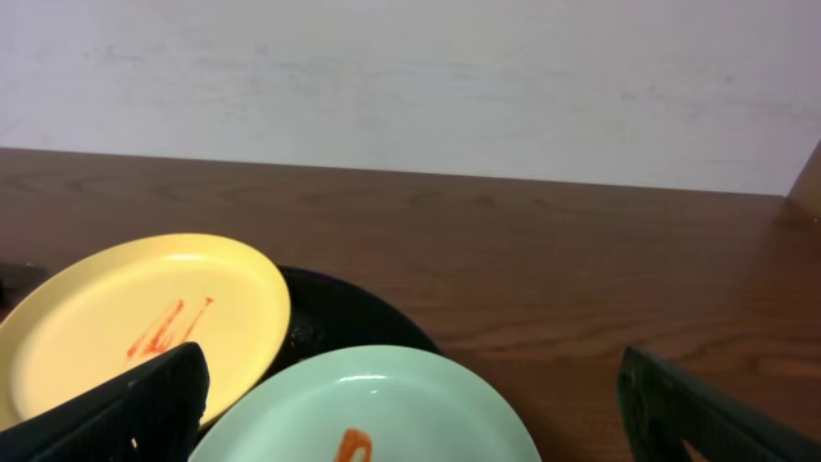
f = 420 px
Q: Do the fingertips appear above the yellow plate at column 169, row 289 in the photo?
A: no
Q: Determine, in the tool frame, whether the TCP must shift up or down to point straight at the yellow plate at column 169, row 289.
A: down
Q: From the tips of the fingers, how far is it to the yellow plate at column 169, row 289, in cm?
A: around 30.2 cm
